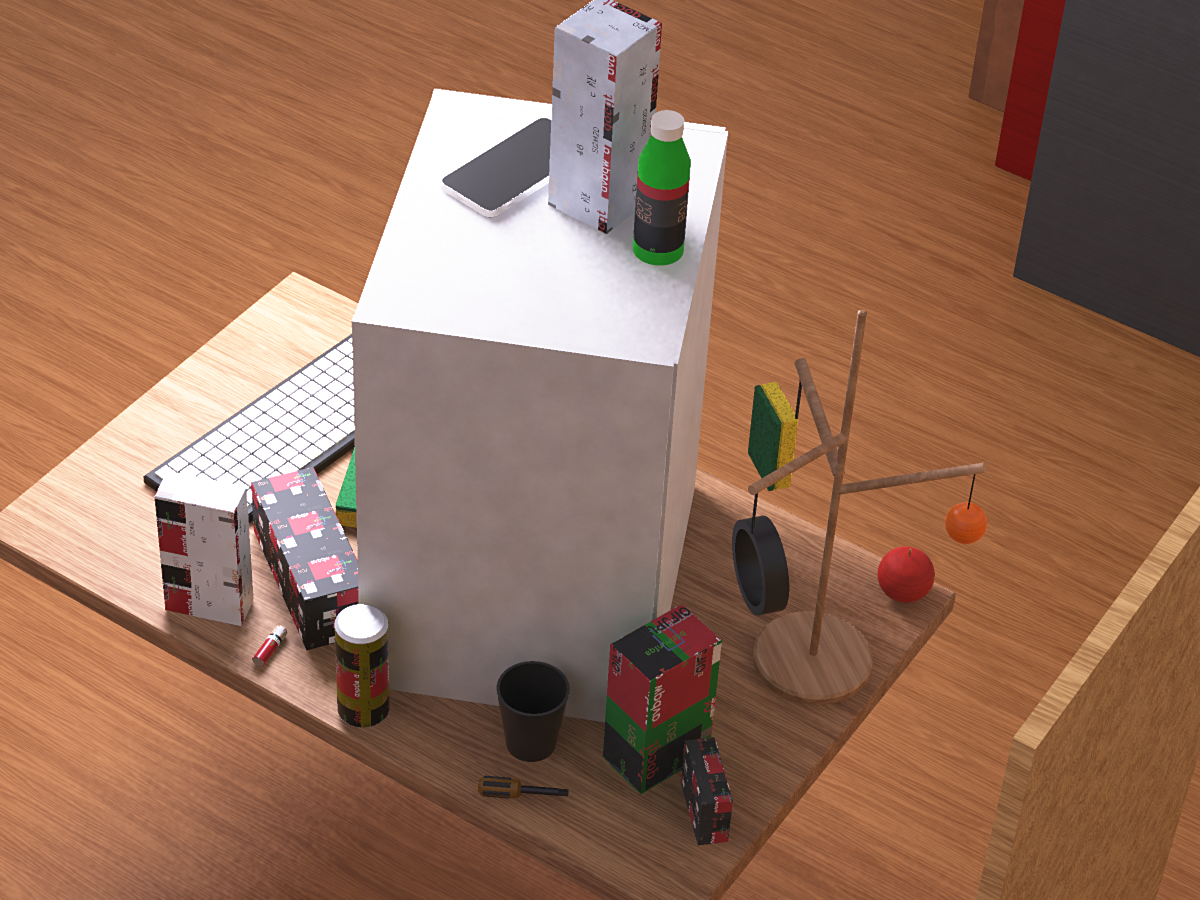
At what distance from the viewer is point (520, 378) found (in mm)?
2476

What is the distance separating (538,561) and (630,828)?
28.4cm

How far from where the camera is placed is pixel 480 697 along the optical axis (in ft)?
9.13

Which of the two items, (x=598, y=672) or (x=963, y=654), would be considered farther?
(x=963, y=654)

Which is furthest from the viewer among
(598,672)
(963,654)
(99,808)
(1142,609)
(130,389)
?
(130,389)

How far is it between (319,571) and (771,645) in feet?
1.57

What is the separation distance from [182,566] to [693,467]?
56.0 centimetres

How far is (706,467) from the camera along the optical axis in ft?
13.12

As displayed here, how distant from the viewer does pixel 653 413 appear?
2.48 m

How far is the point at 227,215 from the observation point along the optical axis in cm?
438.0

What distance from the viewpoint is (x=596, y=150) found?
251.3 centimetres

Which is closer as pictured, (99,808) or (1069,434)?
(99,808)

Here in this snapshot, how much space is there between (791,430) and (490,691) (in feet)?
1.33

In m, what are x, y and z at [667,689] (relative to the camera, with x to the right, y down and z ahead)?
(0.065, 0.231, 2.624)

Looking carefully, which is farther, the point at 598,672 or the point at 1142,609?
the point at 598,672

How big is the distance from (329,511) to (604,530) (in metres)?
0.41

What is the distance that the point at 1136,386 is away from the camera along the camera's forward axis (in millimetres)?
4173

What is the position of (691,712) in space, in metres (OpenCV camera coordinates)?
(0.090, 0.259, 2.681)

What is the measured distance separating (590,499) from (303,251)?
1.85 metres

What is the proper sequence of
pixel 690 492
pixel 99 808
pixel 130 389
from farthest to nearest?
pixel 130 389, pixel 99 808, pixel 690 492

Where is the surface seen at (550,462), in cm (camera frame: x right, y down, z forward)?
(-4.6, 1.2, 254.1)

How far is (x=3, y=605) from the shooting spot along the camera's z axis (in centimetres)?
373.8

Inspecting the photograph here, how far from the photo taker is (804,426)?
4074 millimetres
